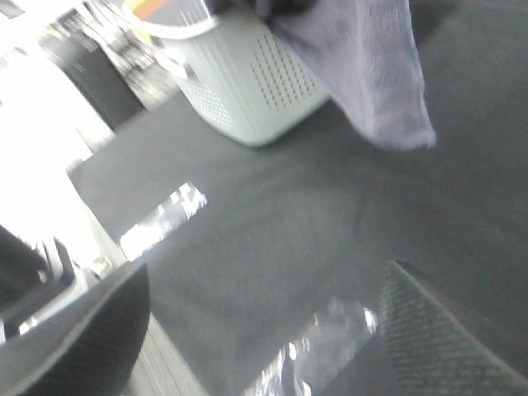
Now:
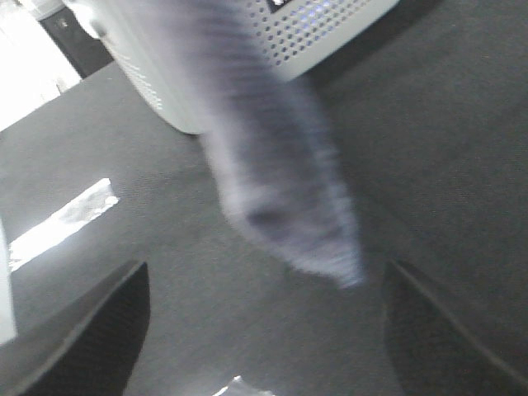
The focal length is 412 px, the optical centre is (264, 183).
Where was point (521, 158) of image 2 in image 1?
[517, 135]
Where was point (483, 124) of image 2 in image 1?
[485, 114]
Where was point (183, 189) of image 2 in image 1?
[258, 185]
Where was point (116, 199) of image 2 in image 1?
[206, 198]
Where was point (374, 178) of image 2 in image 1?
[411, 160]
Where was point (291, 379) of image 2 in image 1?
[376, 296]
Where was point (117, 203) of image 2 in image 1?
[208, 201]
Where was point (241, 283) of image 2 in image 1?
[323, 243]
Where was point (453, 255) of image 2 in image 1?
[477, 204]
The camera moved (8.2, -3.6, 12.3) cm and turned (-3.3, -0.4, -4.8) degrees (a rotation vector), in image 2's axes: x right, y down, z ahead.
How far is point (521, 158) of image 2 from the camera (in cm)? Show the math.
Match in image 1: (517, 135)
Lens distortion: small
Corrected for the turn = (517, 135) rotated by (3.3, 0.4, 4.8) degrees = (527, 132)
Parallax in y = 132 − 158 = -26 px
Pixels from centre = 132 − 183 = -51 px
Depth = (focal length × move down − pixels from centre × move ahead) / parallax = (412 × (-3.6) − (-51) × 12.3) / (-26) = (-1483.2 − (-627.3)) / (-26) = -855.9 / (-26) = 32.9 cm
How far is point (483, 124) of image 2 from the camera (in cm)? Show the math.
Match in image 1: (485, 114)
Lens distortion: small
Corrected for the turn = (485, 114) rotated by (3.3, 0.4, 4.8) degrees = (497, 108)
Parallax in y = 108 − 124 = -16 px
Pixels from centre = 108 − 183 = -75 px
Depth = (focal length × move down − pixels from centre × move ahead) / parallax = (412 × (-3.6) − (-75) × 12.3) / (-16) = (-1483.2 − (-922.5)) / (-16) = -560.7 / (-16) = 35.0 cm
